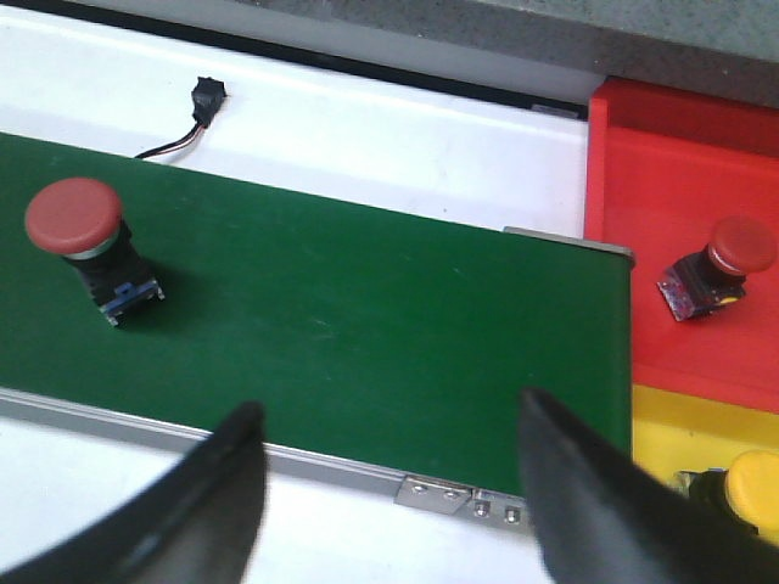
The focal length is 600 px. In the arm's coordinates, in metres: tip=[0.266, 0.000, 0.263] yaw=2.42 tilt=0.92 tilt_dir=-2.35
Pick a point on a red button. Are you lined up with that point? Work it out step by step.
Red button: at (74, 213)
Where the gripper would land if lowered straight down: (368, 562)
Gap right in the image ≈ -0.125 m
Gap up in the image ≈ 0.121 m
Image right, in the arm's axes = (cos(yaw), sin(yaw)) = (cos(2.42), sin(2.42)) = (-0.751, 0.661)
Image up, in the arm's axes = (-sin(yaw), cos(yaw)) = (-0.661, -0.751)
Move = gap right * image right + gap up * image up = -0.125 * (-0.751, 0.661) + 0.121 * (-0.661, -0.751) = (0.014, -0.173) m
Goal = tip + move = (0.266, 0.000) + (0.014, -0.173) = (0.280, -0.173) m
Length of the move = sqrt(0.014^2 + (-0.173)^2) = 0.174 m
Lined up (within 0.02 m)? 0.174 >= 0.02, so no
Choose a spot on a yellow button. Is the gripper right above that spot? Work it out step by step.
Yellow button: at (752, 473)
Where the gripper would land if lowered straight down: (368, 562)
Gap right in the image ≈ 0.185 m
Gap up in the image ≈ 0.039 m
Image right, in the arm's axes = (cos(yaw), sin(yaw)) = (cos(2.42), sin(2.42)) = (-0.751, 0.661)
Image up, in the arm's axes = (-sin(yaw), cos(yaw)) = (-0.661, -0.751)
Move = gap right * image right + gap up * image up = 0.185 * (-0.751, 0.661) + 0.039 * (-0.661, -0.751) = (-0.165, 0.093) m
Goal = tip + move = (0.266, 0.000) + (-0.165, 0.093) = (0.101, 0.093) m
Length of the move = sqrt((-0.165)^2 + 0.093^2) = 0.189 m
Lined up (within 0.02 m)? 0.189 >= 0.02, so no
